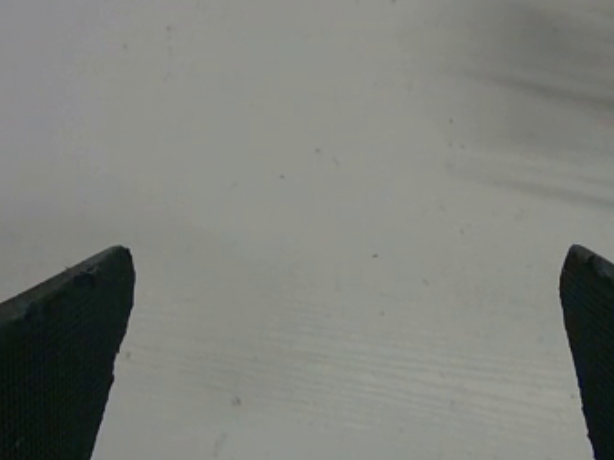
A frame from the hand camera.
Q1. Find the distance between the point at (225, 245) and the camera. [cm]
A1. 40.3 cm.

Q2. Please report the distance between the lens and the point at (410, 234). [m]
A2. 0.416 m.

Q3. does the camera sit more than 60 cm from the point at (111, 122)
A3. No.

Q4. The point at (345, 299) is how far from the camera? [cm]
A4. 40.0 cm.

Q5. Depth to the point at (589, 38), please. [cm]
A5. 47.9 cm.

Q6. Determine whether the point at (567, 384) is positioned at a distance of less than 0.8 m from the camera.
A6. Yes.

